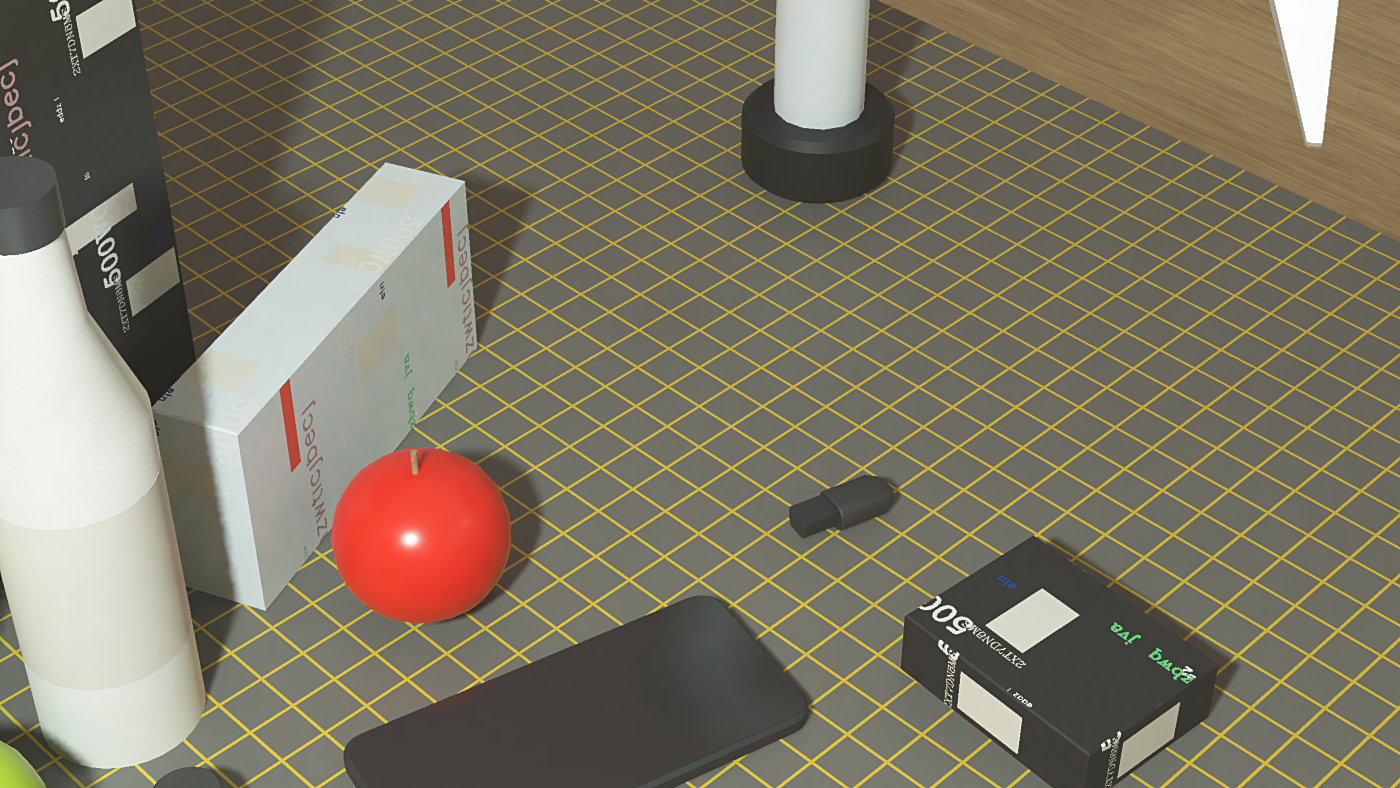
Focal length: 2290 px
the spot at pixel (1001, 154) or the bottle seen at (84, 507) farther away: the spot at pixel (1001, 154)
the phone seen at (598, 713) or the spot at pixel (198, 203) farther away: the spot at pixel (198, 203)
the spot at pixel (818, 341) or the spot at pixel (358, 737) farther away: the spot at pixel (818, 341)
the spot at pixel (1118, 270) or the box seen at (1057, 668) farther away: the spot at pixel (1118, 270)
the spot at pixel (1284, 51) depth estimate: 76.4 cm
